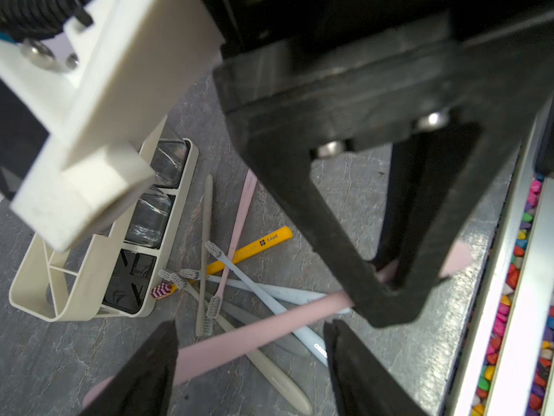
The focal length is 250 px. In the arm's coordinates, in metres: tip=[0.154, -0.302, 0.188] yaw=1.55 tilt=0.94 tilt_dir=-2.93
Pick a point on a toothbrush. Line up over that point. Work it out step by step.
Toothbrush: at (312, 341)
Spot straight below the gripper: (246, 335)
Gap right in the image: about 0.012 m
Gap up in the image: about -0.012 m
Image right, in the arm's axes = (cos(yaw), sin(yaw)) = (cos(1.55), sin(1.55)) = (0.021, 1.000)
Image up, in the arm's axes = (-sin(yaw), cos(yaw)) = (-1.000, 0.021)
Move = gap right * image right + gap up * image up = 0.012 * (0.021, 1.000) + (-0.012) * (-1.000, 0.021) = (0.012, 0.012) m
New position = tip + move = (0.154, -0.302) + (0.012, 0.012) = (0.166, -0.290) m
Length of the move = sqrt(0.012^2 + 0.012^2) = 0.017 m
Lined up to begin with (within 0.02 m)? 0.017 < 0.02, so yes
